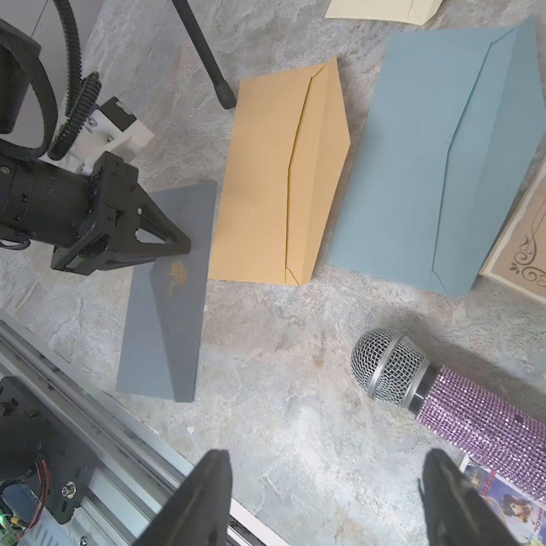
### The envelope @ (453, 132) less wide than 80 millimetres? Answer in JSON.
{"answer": false}

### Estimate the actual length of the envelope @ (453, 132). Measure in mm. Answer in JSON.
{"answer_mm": 221}

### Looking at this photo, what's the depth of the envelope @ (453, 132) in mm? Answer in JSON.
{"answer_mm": 298}

